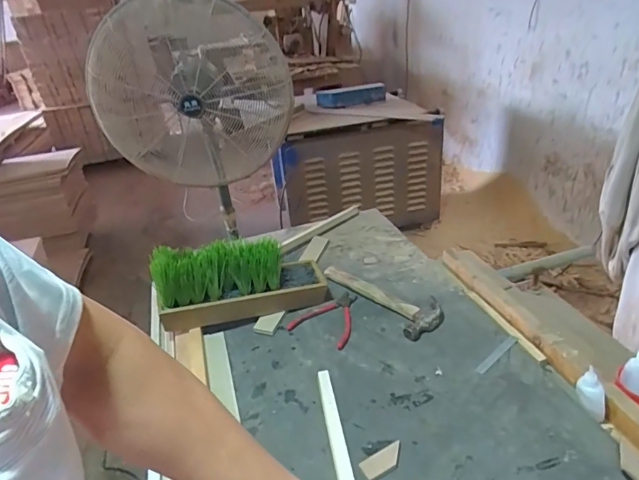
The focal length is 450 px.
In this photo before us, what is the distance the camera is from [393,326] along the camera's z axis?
79.5 centimetres

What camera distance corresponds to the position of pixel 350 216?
119.6 centimetres

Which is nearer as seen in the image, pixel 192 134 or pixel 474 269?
pixel 474 269

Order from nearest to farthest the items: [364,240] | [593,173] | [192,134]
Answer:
1. [364,240]
2. [192,134]
3. [593,173]

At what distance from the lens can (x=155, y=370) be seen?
1.265 ft

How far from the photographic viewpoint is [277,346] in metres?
0.79

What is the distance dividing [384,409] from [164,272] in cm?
40.5

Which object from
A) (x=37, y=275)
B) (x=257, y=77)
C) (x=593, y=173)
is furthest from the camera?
(x=257, y=77)

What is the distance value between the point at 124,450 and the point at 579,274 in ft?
7.93

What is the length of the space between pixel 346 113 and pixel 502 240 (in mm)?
1158

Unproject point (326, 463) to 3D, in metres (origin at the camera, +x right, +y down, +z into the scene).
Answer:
(0.009, 0.297, 0.599)

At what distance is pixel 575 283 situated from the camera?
2.25 metres

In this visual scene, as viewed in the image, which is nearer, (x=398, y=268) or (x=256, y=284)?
(x=256, y=284)

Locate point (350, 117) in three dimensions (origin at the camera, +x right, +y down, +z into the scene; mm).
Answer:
(165, -664, 2443)

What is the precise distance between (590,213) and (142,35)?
225.7 centimetres

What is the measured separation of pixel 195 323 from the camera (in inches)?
31.32

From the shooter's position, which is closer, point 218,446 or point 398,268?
point 218,446

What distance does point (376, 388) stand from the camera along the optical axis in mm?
686

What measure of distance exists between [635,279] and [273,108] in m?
1.77

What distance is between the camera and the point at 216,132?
1308 millimetres

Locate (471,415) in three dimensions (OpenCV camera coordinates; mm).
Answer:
(211, 244, 626)

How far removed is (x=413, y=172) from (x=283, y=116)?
856mm

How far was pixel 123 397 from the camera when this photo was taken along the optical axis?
1.210 feet
